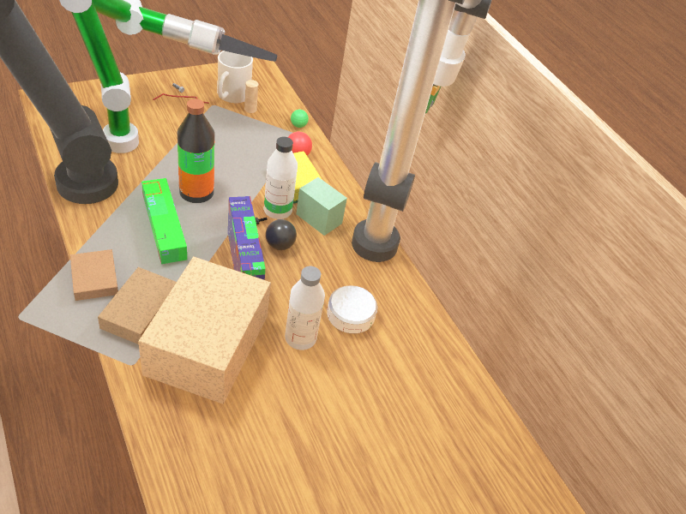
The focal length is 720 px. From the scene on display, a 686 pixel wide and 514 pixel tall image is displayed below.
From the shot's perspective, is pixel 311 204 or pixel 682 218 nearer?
pixel 682 218

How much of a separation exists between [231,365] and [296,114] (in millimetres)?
689

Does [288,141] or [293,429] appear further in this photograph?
[288,141]

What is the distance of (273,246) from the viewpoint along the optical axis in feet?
4.30

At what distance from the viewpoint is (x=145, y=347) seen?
1.06m

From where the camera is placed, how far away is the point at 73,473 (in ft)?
5.52

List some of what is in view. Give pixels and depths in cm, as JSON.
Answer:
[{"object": "ball", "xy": [280, 235], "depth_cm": 129.6}, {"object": "bottle", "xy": [304, 310], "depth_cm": 111.5}, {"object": "mug", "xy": [233, 76], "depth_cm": 157.2}]

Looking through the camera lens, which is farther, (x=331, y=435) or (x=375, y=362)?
(x=375, y=362)

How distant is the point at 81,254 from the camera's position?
48.65 inches

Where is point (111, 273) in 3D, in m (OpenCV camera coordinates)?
(-0.394, 0.028, 1.217)

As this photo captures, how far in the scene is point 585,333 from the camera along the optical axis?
1.30 m

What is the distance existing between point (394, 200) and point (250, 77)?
1.837ft

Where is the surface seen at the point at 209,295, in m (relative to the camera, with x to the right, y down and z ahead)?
(-0.209, 0.061, 1.125)

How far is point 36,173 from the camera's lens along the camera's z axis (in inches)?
91.82

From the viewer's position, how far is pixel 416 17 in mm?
1042

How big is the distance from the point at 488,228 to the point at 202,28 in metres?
0.69

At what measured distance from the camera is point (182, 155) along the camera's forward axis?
4.307 feet

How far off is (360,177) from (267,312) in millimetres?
844
